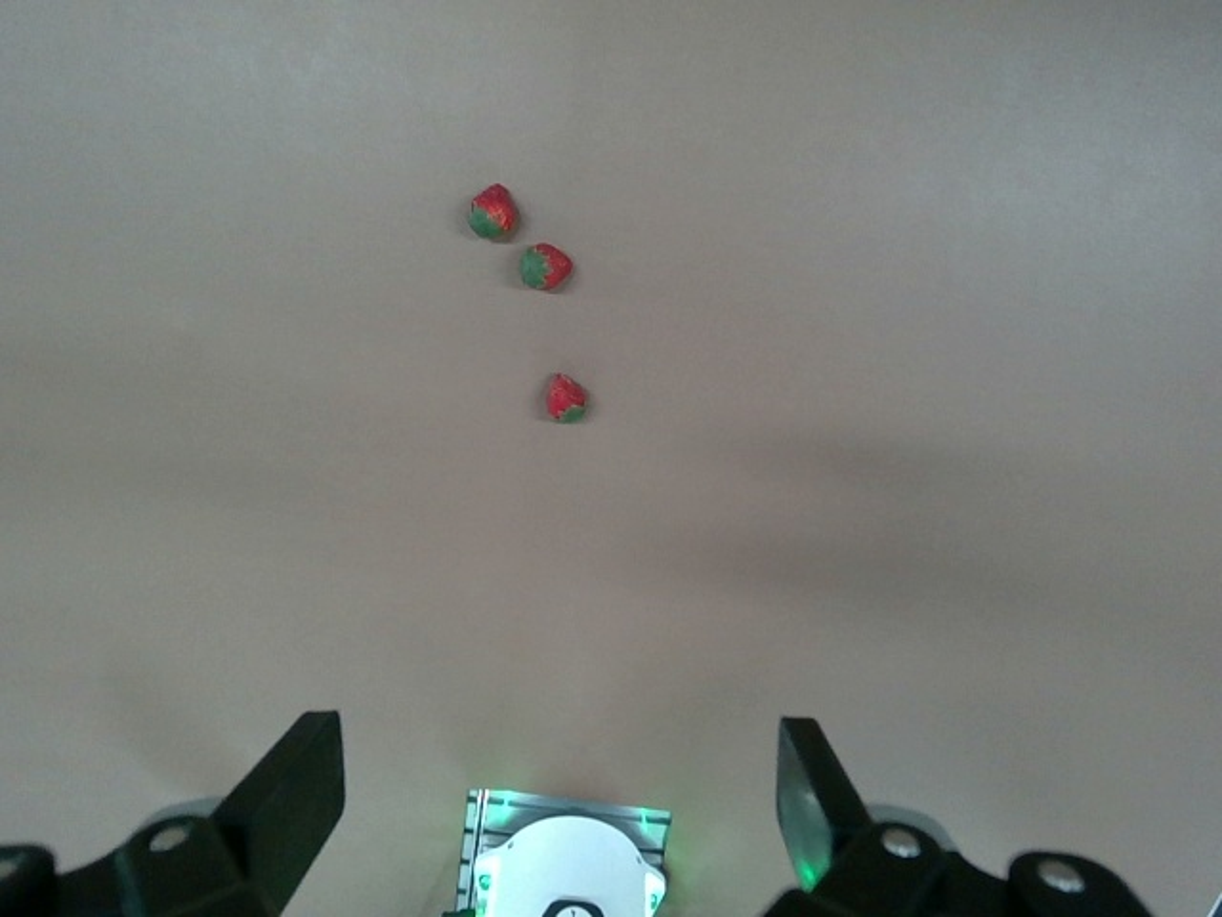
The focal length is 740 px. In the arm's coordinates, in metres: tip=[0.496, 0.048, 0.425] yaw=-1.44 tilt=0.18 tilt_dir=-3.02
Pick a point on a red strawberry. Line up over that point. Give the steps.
Red strawberry: pixel (566, 396)
Where the gripper would land: (596, 377)
Error right in the image ≈ -0.023 m
Error up in the image ≈ -0.010 m
Image right, in the arm's axes = (cos(yaw), sin(yaw)) = (cos(-1.44), sin(-1.44)) = (0.130, -0.991)
Image up, in the arm's axes = (-sin(yaw), cos(yaw)) = (0.991, 0.130)
Move = error right * image right + error up * image up = -0.023 * (0.130, -0.991) + (-0.010) * (0.991, 0.130) = (-0.013, 0.021) m
Goal = tip + move = (0.496, 0.048) + (-0.013, 0.021) = (0.483, 0.069) m
Distance to move = sqrt((-0.013)^2 + 0.021^2) = 0.025 m
Lined up already (within 0.02 m)? 0.025 >= 0.02, so no
